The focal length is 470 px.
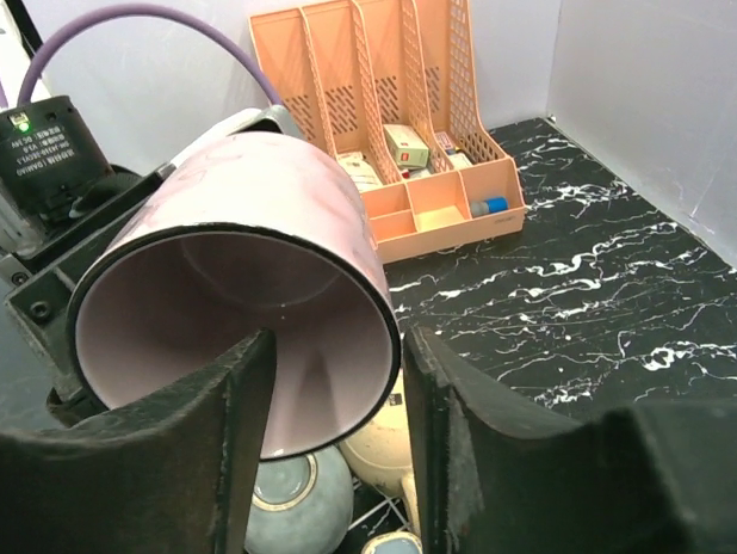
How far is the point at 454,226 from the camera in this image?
66.9 centimetres

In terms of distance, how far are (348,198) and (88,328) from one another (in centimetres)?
8.9

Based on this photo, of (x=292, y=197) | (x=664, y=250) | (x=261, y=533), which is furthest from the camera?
(x=664, y=250)

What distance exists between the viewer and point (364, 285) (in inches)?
4.91

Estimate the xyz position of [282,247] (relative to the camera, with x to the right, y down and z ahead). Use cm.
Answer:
(-3.5, -1.2, 18.7)

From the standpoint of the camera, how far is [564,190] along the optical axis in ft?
2.510

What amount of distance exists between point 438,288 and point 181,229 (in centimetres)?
54.7

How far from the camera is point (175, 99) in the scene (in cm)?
78.3

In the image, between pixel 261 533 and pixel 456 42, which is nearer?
pixel 261 533

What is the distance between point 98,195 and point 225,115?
0.617m

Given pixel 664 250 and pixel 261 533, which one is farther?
pixel 664 250

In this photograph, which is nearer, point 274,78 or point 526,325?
point 526,325

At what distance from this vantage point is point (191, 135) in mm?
828

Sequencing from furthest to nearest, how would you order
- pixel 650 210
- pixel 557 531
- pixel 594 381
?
pixel 650 210
pixel 594 381
pixel 557 531

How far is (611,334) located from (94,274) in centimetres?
56.8

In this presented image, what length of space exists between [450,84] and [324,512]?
0.733 m

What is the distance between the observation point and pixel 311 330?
0.183 metres

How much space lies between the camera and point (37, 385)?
0.599 m

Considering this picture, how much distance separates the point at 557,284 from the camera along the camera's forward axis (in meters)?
0.619

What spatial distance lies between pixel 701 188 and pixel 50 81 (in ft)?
3.214

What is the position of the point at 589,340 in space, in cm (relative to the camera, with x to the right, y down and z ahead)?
(26.0, 7.5, 55.0)

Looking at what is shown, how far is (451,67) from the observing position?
2.647 ft

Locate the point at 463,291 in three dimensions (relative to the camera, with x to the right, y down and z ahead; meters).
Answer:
(0.127, 0.020, 0.629)
